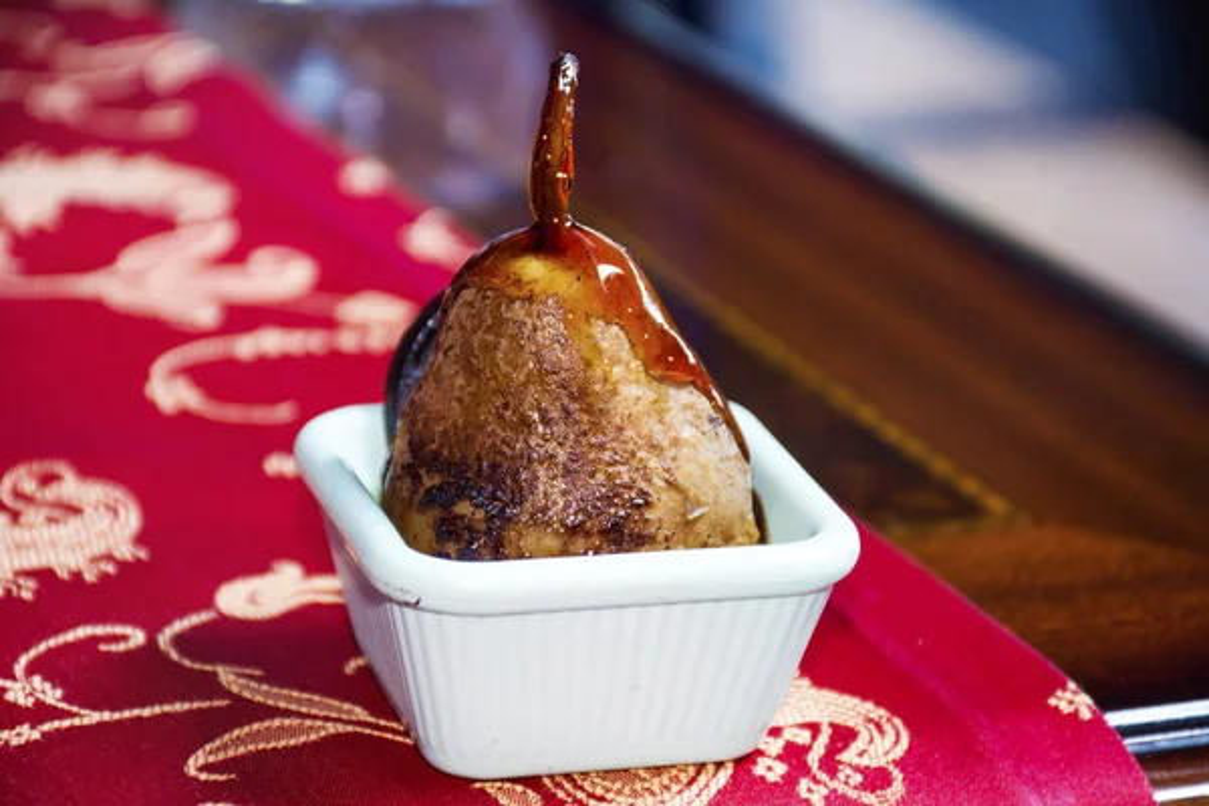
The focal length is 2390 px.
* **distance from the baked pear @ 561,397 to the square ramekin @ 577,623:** 3.7 centimeters
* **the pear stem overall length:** 3.0 centimeters
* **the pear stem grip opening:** 0.6 centimeters
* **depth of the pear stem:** 38.7 centimeters
